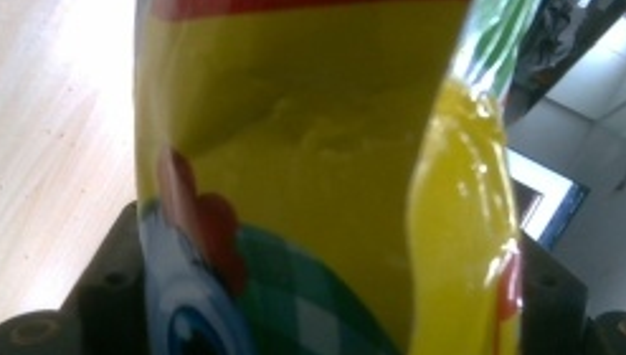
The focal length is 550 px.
Comparing the packet at (313, 206) and point (601, 204), the smaller distance from the camera belongs to the packet at (313, 206).
The direct distance between the packet at (313, 206) and point (601, 204) works out to 4181 mm.
The picture puts point (11, 133) at a depth of 232 mm.
The distance separating point (11, 133) and point (204, 247) is roughly 212 mm.
